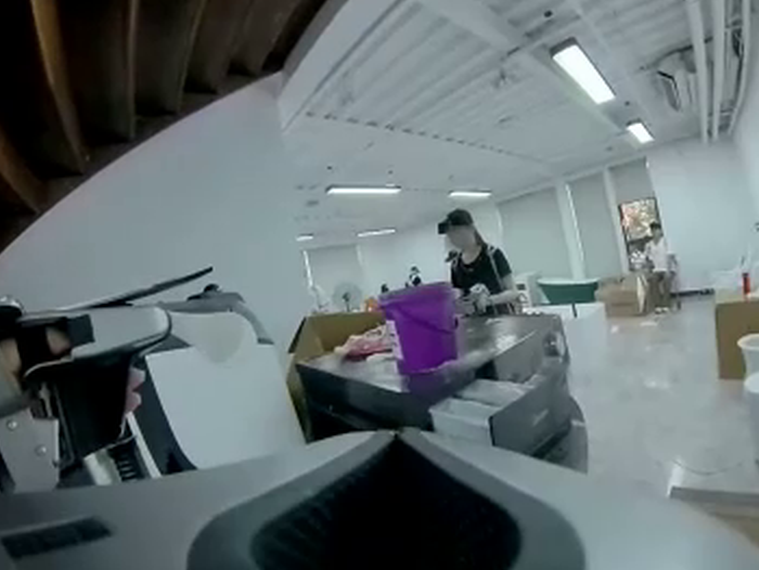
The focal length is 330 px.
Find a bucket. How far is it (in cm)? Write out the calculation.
Pixel: (419, 326)
Edge pixels: (395, 336), (453, 319)
Apparent span = sqrt((453 - 395)^2 + (336 - 319)^2) = 60 px
Actual span ≈ 12.2 cm
Depth = focal length * actual span / apparent span = 330 * 12.2 / 60 = 67.1 cm
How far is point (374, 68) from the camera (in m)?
2.241
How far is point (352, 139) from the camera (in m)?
3.372
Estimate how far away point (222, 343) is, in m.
0.237
